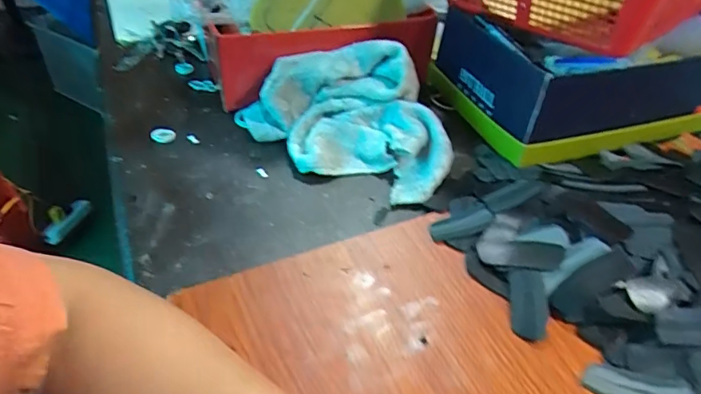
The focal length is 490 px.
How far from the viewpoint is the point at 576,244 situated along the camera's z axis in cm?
40.8

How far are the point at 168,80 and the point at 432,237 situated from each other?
1.383 ft

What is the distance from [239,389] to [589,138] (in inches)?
18.57

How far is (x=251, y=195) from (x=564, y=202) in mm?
291

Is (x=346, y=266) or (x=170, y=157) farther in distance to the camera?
(x=170, y=157)

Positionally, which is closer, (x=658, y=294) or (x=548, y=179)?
(x=658, y=294)

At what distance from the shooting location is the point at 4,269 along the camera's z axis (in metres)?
0.257

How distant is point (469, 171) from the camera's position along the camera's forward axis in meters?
0.534

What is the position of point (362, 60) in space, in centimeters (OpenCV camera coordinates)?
(1.4, -15.6, 55.8)

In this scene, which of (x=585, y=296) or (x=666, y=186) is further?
(x=666, y=186)

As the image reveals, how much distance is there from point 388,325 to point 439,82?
0.415 m

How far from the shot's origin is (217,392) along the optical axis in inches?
9.97

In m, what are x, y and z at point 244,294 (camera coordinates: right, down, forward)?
(-0.082, 0.076, 0.381)

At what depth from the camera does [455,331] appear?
370mm

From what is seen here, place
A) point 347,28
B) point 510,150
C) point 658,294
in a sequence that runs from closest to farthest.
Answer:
point 658,294 → point 510,150 → point 347,28

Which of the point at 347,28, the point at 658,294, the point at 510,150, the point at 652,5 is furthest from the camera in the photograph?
the point at 347,28

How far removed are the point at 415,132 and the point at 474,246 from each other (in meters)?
0.149

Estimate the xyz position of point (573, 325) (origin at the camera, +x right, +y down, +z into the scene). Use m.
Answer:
(0.173, 0.099, 0.378)

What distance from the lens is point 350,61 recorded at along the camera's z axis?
561 millimetres

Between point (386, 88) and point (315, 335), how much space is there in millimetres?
299

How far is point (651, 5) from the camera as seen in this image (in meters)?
0.454

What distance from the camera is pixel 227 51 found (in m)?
0.584

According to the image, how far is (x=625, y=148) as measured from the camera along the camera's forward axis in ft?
1.906
